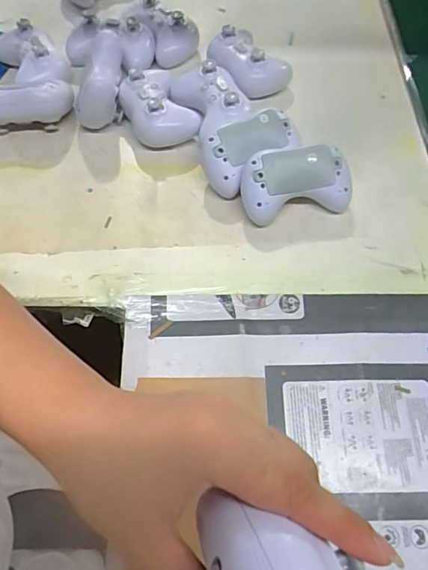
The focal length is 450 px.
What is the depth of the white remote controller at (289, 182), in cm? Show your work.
Edge pixels: (240, 194), (350, 174)
Actual size ≈ 11.7 cm
Size in the image = √((350 − 240)² + (194 − 174)²) = 112 px
Depth = focal length × actual size / size in the image = 450 × 11.7 / 112 = 47.0 cm
